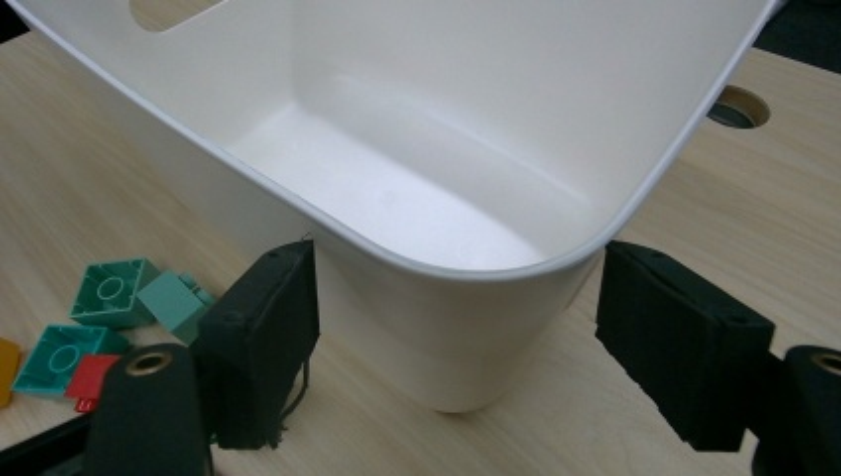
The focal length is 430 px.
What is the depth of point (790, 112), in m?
0.31
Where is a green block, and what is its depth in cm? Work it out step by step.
Location: (106, 304)
Opposite edges: (111, 326), (116, 262)
Apparent size = √((116 - 111)² + (326 - 262)²) = 64 px
Actual size ≈ 3.5 cm
Depth = focal length · actual size / apparent size = 430 · 3.5 / 64 = 23.5 cm
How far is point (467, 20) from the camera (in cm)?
25.6
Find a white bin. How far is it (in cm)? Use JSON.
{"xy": [447, 133], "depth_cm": 29.6}
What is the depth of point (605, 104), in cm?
23.1
